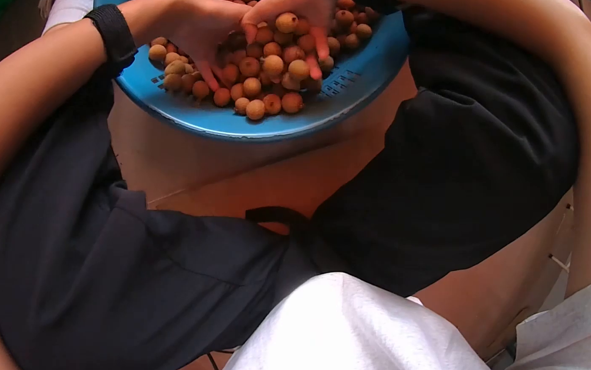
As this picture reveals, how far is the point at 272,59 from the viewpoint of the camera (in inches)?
9.57

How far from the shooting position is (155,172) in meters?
0.384

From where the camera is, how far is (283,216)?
43.0cm

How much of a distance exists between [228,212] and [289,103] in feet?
0.752

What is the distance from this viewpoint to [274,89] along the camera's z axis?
0.288 meters

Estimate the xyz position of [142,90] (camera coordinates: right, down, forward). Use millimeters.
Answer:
(-166, -103, 234)

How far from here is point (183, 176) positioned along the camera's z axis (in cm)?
39.6

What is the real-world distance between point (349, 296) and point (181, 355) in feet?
0.468

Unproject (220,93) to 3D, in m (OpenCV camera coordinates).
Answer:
(-0.088, -0.108, 0.286)

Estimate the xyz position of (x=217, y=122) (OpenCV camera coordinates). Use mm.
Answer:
(-84, -67, 267)

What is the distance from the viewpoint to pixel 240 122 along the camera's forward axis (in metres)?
0.276

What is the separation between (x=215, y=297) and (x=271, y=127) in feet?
0.594

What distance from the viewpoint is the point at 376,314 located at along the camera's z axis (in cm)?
17.4

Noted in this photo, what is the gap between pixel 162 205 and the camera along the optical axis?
40.2cm

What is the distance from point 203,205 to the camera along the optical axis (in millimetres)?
418
